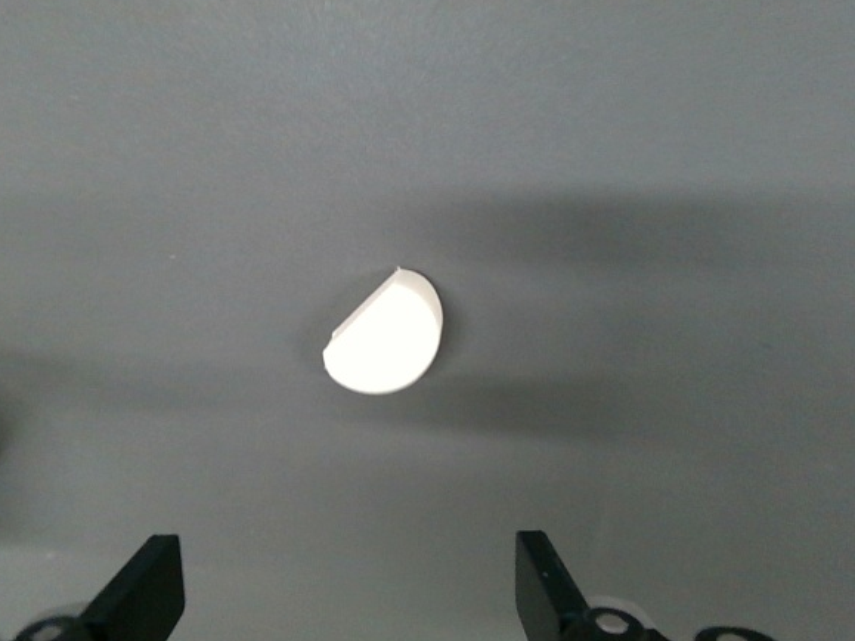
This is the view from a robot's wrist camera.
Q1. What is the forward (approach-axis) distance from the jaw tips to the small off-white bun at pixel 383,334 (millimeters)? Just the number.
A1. 110

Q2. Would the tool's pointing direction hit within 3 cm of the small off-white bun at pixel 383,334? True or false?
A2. false

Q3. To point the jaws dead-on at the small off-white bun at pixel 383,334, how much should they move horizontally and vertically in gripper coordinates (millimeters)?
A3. 8 to the right, 62 up

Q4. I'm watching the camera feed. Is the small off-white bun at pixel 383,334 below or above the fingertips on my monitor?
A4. above

